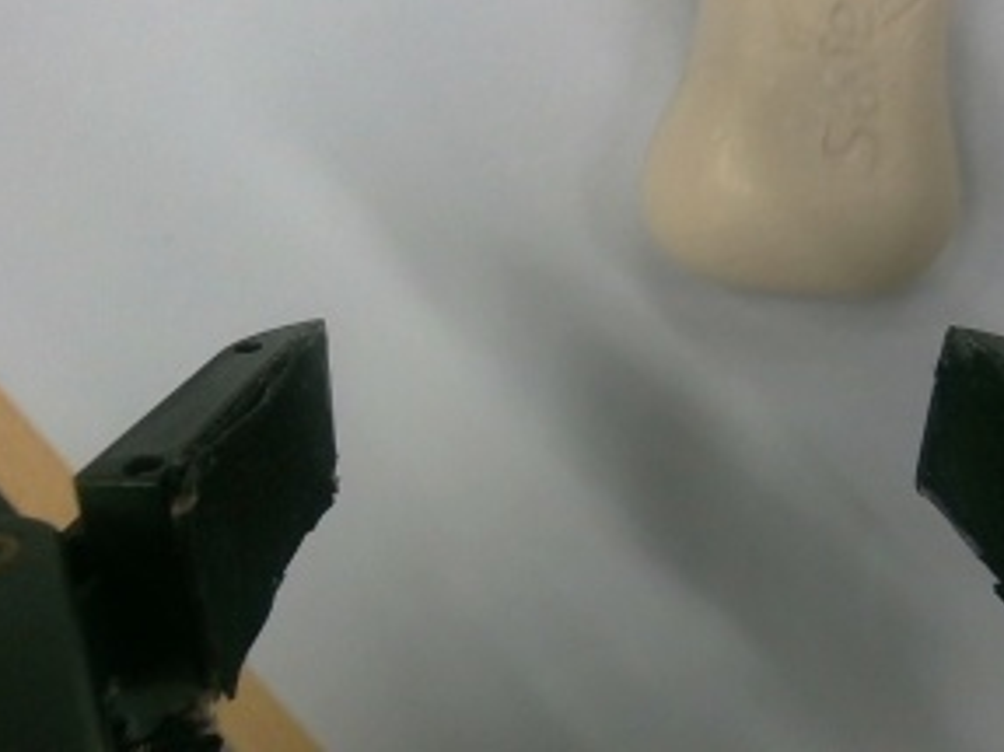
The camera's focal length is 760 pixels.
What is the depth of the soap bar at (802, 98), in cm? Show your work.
True span: about 4.0 cm
Edge pixels: (681, 93), (946, 106)
Apparent span = sqrt((946 - 681)^2 + (106 - 93)^2) = 265 px
Distance = focal length * true span / apparent span = 760 * 4.0 / 265 = 11.5 cm
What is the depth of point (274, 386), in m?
0.069
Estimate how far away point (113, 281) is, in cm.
16.0
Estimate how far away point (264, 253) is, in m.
0.156
